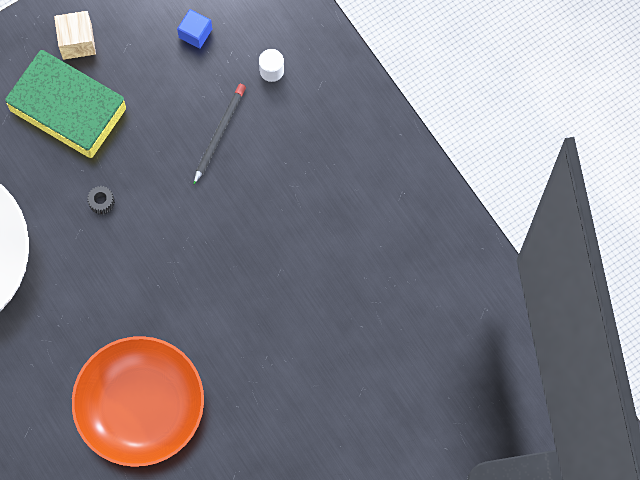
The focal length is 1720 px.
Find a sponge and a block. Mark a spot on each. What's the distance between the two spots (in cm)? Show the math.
Sponge: pixel (66, 103), depth ≈ 191.0 cm
Block: pixel (75, 35), depth ≈ 192.8 cm
Offset in the image plane ≈ 7.8 cm
Depth offset = 192.8 − 191.0 = 1.8 cm
Distance = √(offset in the image plane² + depth offset²) = √(7.8² + 1.8²) = 8.0 cm
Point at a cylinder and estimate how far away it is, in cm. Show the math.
Location: (271, 65)
Opposite edges: (271, 49), (271, 81)
Size in pixels = 81 − 49 = 32 px
Actual size ≈ 3.6 cm
Distance from the camera = focal length × actual size ÷ size in pixels = 1720 × 3.6 ÷ 32 = 193.5 cm
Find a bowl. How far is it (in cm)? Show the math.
Location: (137, 401)
Opposite edges: (72, 401), (203, 401)
Size in pixels = 203 − 72 = 131 px
Actual size ≈ 13.8 cm
Distance from the camera = focal length × actual size ÷ size in pixels = 1720 × 13.8 ÷ 131 = 181.2 cm
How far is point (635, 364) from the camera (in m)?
2.683
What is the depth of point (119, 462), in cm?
178.9
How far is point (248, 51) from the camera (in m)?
1.963
